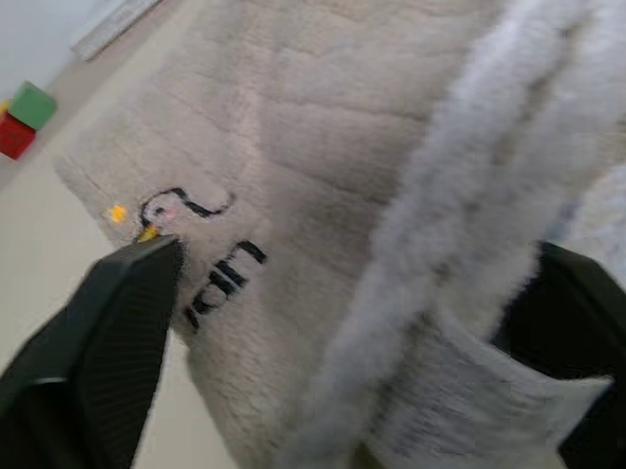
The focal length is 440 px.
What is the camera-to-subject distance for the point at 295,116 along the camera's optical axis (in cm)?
10.0

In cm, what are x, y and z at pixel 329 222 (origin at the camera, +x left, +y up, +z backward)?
(-0.3, 0.2, -8.9)

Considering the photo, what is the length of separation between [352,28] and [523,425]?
3.27 inches

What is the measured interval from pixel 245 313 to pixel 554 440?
2.29 inches

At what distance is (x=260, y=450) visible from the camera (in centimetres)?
7.9

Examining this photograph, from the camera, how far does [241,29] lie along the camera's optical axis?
133 mm

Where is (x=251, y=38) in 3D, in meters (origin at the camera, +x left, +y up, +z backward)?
(0.018, 0.058, -0.128)

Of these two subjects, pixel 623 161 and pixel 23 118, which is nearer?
pixel 623 161

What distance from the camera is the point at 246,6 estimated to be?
135 millimetres

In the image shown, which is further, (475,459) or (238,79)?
(238,79)

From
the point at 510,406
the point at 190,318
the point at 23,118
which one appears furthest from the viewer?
the point at 23,118

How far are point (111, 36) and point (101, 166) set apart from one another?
0.449m

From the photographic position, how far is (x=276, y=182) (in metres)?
0.102

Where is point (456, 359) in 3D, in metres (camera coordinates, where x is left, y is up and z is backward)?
(-0.021, -0.018, -0.065)

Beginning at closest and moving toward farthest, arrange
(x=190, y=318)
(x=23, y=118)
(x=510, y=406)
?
(x=510, y=406), (x=190, y=318), (x=23, y=118)

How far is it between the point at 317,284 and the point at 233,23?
0.096 m

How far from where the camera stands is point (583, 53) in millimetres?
67

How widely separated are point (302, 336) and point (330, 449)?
0.020 m

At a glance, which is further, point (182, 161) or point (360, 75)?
point (182, 161)

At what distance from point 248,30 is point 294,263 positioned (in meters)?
0.080

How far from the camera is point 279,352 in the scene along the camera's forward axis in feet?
0.279

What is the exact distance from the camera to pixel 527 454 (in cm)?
6.7

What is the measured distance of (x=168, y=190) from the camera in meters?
0.122
